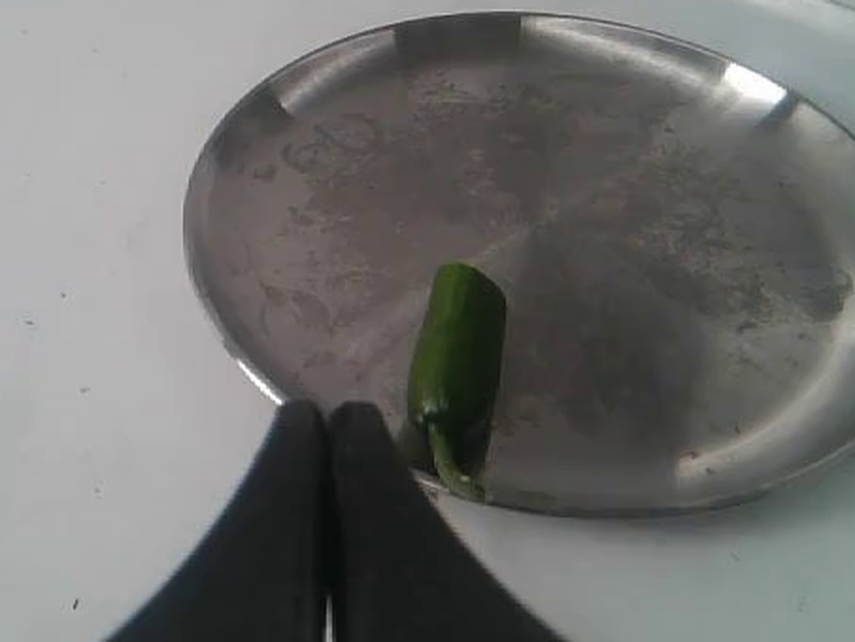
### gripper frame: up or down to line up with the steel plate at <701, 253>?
In the gripper's own frame, pointing straight at the steel plate at <701, 253> requires the gripper to move down.

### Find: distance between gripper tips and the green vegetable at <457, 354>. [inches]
Looks like 6.1 in.

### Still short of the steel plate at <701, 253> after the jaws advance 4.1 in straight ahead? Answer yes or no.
Yes.

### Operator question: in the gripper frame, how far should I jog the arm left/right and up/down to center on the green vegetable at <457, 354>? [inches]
You'd move 1.6 in to the right and 2.3 in down.

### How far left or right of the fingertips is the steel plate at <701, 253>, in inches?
Around 5.2 in to the right.

